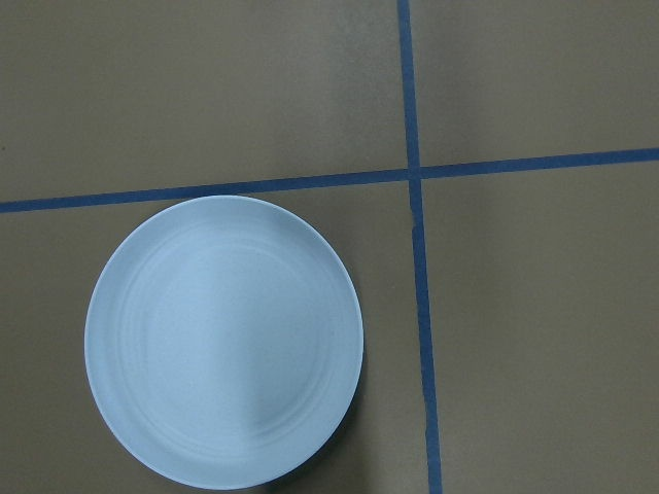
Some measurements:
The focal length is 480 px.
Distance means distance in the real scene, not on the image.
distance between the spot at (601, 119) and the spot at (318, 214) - 9.5 in
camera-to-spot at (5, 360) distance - 16.9 in
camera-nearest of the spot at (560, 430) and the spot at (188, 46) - The spot at (560, 430)
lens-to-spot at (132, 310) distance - 16.0 in
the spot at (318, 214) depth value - 16.1 in
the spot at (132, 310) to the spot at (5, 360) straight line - 5.4 in
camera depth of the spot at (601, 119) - 15.1 in
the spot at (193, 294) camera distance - 16.1 in
